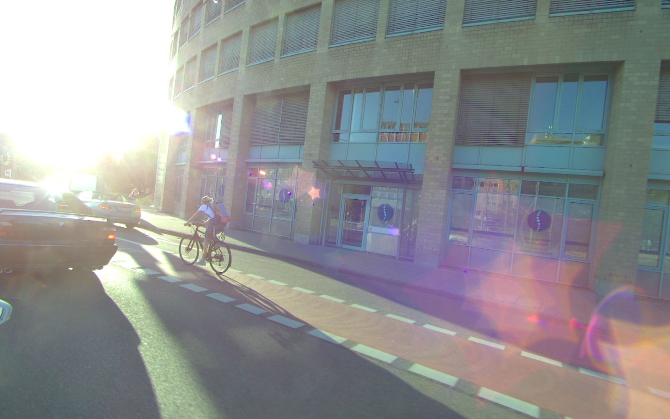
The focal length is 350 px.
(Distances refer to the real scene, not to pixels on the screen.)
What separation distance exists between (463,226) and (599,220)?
4.08 m

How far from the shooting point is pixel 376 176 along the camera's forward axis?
14197 millimetres

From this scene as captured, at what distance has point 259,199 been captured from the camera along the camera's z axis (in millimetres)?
18182

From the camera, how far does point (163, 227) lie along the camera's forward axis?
16411 mm

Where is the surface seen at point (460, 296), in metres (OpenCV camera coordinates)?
(3.01, 2.02, 8.28)

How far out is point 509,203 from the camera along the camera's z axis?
12.0 meters

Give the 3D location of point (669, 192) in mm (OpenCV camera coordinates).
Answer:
(10362, -506, 10676)

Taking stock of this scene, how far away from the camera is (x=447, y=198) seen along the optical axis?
12.3 meters

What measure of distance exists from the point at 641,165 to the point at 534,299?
17.7 feet

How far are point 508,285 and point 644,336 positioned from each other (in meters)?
3.70

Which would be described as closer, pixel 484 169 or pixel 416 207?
pixel 484 169

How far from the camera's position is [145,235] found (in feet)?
43.5

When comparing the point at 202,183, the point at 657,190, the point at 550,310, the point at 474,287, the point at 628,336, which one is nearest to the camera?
the point at 628,336

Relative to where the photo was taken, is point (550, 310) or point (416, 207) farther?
point (416, 207)

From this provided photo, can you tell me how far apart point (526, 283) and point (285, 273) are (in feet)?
24.8

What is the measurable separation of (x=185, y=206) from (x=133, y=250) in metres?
13.5

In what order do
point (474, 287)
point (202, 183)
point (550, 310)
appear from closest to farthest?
point (550, 310), point (474, 287), point (202, 183)

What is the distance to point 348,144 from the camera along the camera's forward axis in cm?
1507

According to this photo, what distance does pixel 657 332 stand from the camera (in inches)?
271

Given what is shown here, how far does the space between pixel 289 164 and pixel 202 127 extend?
8.83 meters

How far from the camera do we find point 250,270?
8730 millimetres

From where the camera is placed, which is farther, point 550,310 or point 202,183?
point 202,183

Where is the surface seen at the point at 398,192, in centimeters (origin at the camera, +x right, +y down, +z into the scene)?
(253, -66, 1379)
